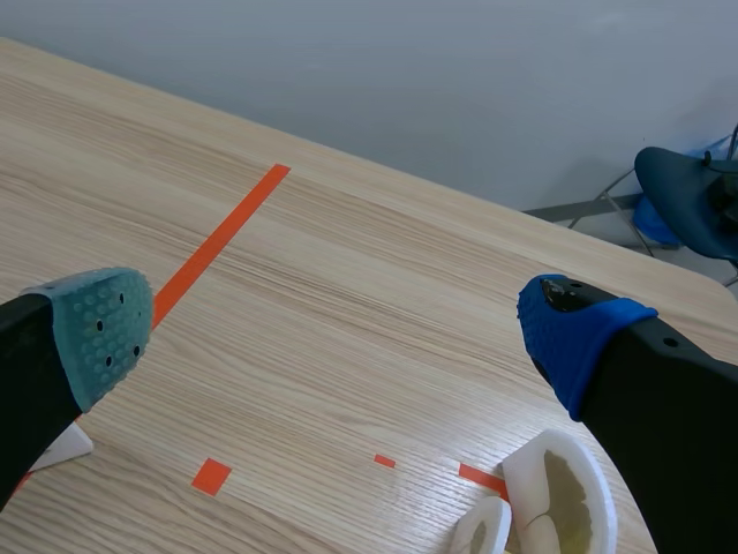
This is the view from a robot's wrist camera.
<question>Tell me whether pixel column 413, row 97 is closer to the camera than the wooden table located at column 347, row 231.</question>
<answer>No.</answer>
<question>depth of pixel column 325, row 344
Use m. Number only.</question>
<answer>0.380</answer>
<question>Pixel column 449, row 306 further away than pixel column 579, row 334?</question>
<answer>Yes.</answer>
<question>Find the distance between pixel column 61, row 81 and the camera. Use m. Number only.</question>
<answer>0.559</answer>
